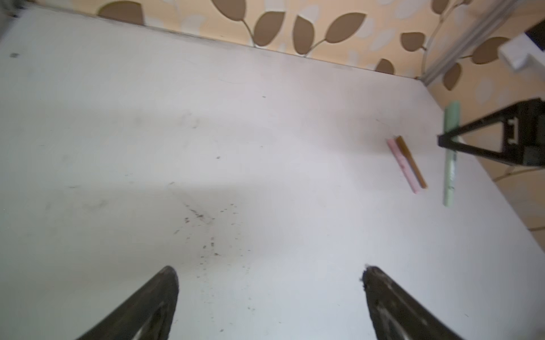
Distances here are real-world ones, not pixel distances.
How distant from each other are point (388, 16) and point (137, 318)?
0.76 meters

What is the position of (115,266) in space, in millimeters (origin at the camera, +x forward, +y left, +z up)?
(229, 190, -110)

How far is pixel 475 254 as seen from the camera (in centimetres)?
38.9

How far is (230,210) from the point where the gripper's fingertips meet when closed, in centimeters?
21.3

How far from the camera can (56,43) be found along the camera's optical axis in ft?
1.17

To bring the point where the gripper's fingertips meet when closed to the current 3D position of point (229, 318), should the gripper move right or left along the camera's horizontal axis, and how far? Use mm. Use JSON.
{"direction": "left", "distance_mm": 52}

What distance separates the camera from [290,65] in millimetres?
530

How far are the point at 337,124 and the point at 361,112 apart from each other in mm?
109

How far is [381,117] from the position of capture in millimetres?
530

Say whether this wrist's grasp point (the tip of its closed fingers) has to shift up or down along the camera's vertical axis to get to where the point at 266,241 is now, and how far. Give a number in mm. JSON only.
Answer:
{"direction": "down", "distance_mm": 52}

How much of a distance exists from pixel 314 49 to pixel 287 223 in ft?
1.71

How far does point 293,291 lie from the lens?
0.879 feet

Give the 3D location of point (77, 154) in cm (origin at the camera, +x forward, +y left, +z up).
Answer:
(27.6, 28.3, 2.1)

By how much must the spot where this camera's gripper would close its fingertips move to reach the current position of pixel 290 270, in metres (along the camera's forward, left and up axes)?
(0.186, -0.027, -0.089)

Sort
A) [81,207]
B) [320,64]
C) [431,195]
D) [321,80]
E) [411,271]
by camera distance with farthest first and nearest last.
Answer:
[320,64] → [321,80] → [431,195] → [411,271] → [81,207]

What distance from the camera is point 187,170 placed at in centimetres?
30.9

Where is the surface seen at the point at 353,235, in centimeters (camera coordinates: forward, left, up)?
(33.4, -14.4, -10.9)

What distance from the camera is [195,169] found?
1.028 ft

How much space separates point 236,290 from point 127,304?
0.21 metres

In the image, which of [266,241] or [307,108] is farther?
[307,108]

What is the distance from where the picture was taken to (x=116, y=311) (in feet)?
0.21

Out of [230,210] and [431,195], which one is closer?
[230,210]

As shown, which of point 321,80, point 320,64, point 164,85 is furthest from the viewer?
point 320,64

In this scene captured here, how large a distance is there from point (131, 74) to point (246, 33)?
31.0cm

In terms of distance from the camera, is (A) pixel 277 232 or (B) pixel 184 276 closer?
(B) pixel 184 276

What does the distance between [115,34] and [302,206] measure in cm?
51.6

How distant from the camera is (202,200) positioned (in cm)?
29.3
